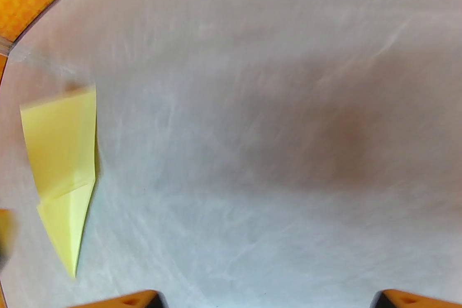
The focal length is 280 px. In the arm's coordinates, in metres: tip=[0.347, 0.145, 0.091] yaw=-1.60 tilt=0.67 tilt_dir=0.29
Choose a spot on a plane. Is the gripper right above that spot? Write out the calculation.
Plane: pixel (64, 159)
Where the gripper would land: (301, 257)
Offset right in the picture ≈ -0.233 m
Offset up in the picture ≈ 0.074 m
Picture right, in the arm's axes = (cos(yaw), sin(yaw)) = (cos(-1.60), sin(-1.60)) = (-0.029, -1.000)
Picture up, in the arm's axes = (-sin(yaw), cos(yaw)) = (1.000, -0.029)
Move = offset right · picture right + offset up · picture up = -0.233 · (-0.029, -1.000) + 0.074 · (1.000, -0.029) = (0.081, 0.231) m
Goal = tip + move = (0.347, 0.145) + (0.081, 0.231) = (0.428, 0.376) m
Length of the move = √(0.081² + 0.231²) = 0.245 m
Lined up (within 0.02 m)? 0.245 ≥ 0.02, so no
